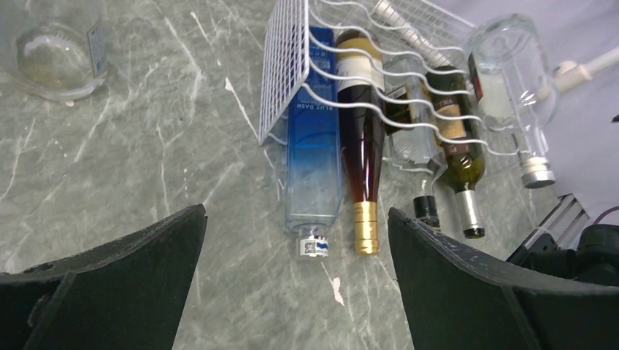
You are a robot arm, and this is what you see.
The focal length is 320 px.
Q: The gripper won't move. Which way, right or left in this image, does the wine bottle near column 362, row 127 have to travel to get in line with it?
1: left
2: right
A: 1
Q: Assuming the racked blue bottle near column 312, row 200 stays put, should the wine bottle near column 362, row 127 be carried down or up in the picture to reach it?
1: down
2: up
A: 1
